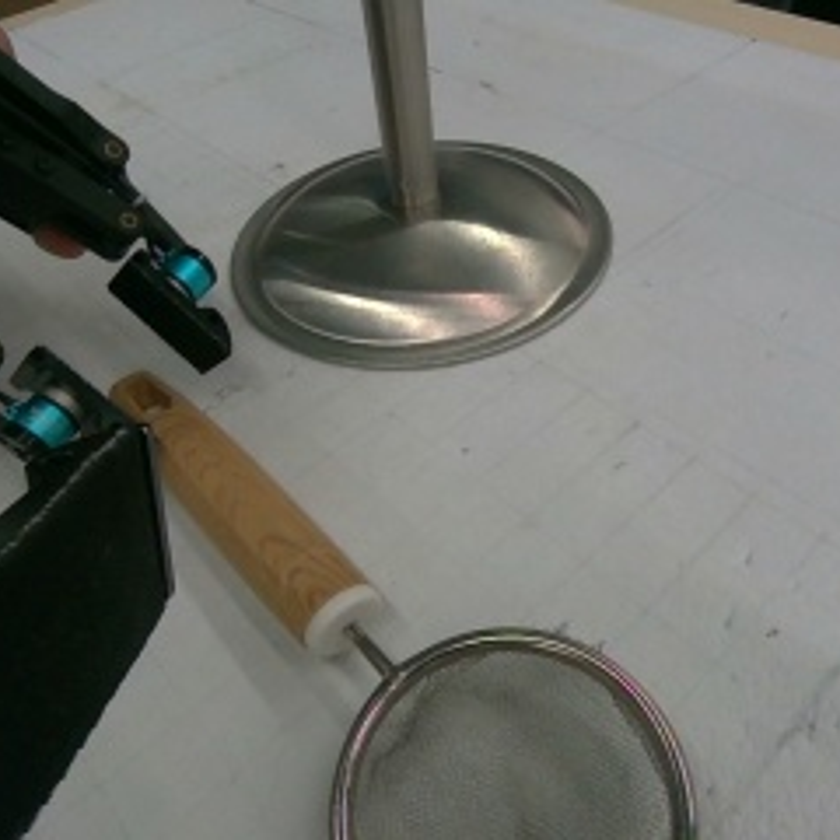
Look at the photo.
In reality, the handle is 20 mm wide.
